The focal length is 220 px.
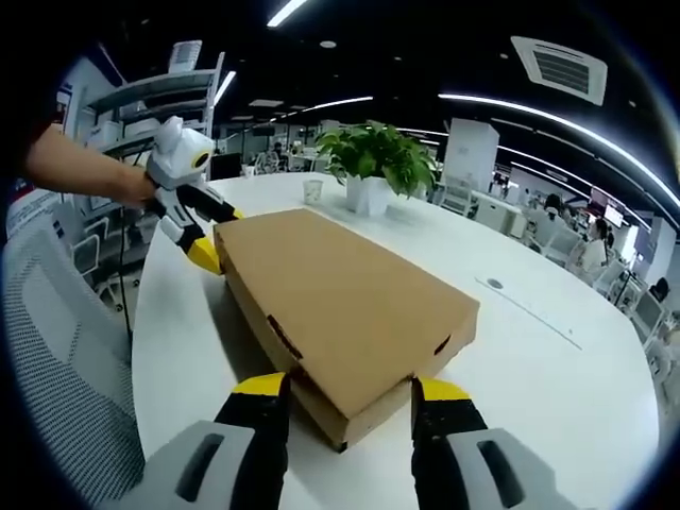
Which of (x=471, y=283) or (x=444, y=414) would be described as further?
(x=471, y=283)

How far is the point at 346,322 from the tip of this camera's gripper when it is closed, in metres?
0.029

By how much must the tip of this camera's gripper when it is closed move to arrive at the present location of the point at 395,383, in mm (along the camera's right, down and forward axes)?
(11, -2, -29)

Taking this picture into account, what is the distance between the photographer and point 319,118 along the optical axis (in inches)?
211.32

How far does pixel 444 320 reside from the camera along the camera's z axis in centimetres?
13.9

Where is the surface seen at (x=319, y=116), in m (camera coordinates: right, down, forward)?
(-0.885, -4.569, 5.329)

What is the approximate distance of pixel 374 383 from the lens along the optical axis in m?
0.098

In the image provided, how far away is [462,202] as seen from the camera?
289.2 cm

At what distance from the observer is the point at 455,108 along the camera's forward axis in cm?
381.1

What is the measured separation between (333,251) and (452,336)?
0.423ft

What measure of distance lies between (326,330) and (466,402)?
8.4cm

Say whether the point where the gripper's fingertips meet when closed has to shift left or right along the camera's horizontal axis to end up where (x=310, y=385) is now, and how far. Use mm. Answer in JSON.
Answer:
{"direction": "left", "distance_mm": 31}

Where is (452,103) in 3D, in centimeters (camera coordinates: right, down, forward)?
(230.6, -383.6, 359.7)

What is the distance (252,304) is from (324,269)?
64mm

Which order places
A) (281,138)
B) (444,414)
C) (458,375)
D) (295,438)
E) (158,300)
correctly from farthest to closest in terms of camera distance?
1. (281,138)
2. (158,300)
3. (458,375)
4. (295,438)
5. (444,414)

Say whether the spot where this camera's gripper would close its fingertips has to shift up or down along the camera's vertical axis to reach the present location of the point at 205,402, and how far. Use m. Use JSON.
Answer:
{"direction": "down", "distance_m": 0.060}

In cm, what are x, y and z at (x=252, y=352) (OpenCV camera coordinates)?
(-10.1, 8.2, 20.9)

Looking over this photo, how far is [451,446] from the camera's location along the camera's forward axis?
0.049 metres

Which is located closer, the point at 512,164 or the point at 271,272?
the point at 271,272

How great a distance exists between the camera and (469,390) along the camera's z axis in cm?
19.2

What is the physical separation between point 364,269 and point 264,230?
0.132m

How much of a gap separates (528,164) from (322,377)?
276.84 inches

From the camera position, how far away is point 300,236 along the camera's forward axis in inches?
9.13

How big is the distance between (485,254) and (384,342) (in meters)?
0.573

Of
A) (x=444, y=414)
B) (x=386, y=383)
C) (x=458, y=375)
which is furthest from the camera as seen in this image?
(x=458, y=375)

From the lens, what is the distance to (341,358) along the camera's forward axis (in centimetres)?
11.0

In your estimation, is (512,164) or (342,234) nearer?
(342,234)
